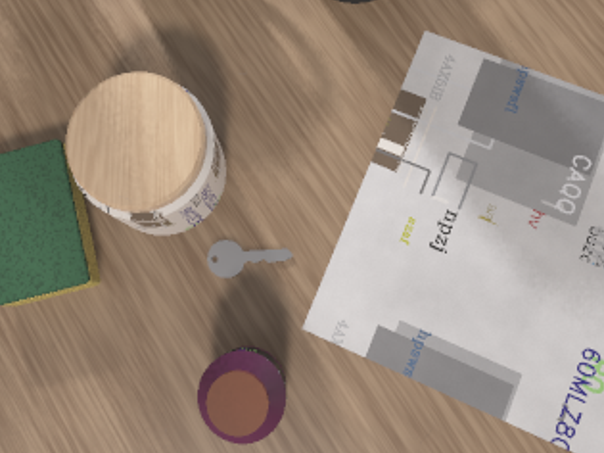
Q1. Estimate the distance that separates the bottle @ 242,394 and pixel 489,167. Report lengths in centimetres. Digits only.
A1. 22.4

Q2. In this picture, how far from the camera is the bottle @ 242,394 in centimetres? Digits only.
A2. 39.3

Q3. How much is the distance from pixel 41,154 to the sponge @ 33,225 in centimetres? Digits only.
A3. 4.5

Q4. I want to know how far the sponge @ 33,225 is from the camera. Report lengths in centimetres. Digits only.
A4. 47.1

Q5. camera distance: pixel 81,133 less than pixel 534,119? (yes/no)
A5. yes

